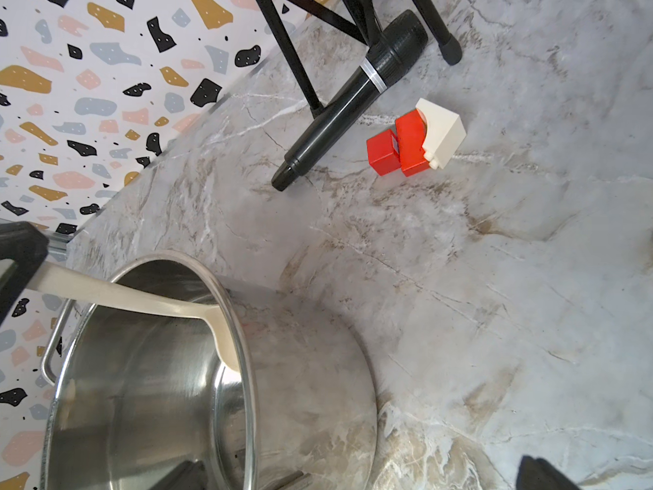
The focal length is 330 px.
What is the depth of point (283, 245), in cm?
42.4
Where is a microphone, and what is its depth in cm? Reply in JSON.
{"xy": [393, 52], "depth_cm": 34.3}
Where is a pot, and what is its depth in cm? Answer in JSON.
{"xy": [151, 405], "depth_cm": 34.6}
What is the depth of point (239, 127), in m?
0.510
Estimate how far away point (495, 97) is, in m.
0.315
